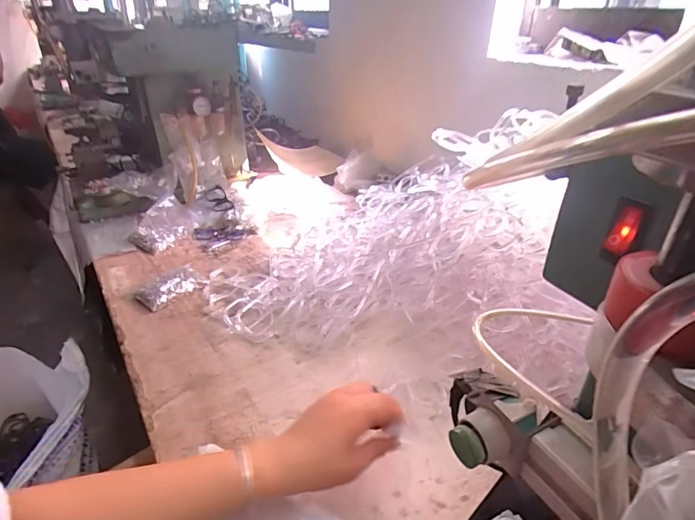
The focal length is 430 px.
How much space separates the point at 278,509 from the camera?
0.439 meters

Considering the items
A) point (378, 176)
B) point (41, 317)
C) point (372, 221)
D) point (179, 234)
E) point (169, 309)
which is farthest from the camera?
point (41, 317)

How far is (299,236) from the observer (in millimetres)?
1023

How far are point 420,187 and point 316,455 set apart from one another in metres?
0.623

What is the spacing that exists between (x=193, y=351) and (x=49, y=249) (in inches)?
87.75

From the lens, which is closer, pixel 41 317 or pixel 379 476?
pixel 379 476

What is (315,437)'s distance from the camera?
1.344 ft

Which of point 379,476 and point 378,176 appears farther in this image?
point 378,176

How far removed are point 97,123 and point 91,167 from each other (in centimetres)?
12.0

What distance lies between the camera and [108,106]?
5.267 ft

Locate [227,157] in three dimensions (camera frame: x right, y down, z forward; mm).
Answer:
(-321, -274, 1143)

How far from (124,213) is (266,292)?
521 mm

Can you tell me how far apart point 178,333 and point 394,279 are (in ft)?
1.246

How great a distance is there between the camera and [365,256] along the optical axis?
31.34 inches

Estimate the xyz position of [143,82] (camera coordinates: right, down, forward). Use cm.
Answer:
(-47.0, -41.0, 98.8)

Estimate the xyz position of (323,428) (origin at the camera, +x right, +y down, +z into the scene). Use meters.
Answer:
(-0.023, 0.162, 0.413)

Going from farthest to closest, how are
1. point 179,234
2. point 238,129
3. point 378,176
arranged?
point 378,176 → point 238,129 → point 179,234

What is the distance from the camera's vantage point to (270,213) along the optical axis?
1154 millimetres

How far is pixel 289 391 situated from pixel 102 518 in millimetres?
276

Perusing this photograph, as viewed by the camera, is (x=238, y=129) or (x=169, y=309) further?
(x=238, y=129)

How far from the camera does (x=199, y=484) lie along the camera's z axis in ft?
1.265

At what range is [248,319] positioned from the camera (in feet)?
2.450

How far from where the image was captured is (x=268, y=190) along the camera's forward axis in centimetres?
118.7
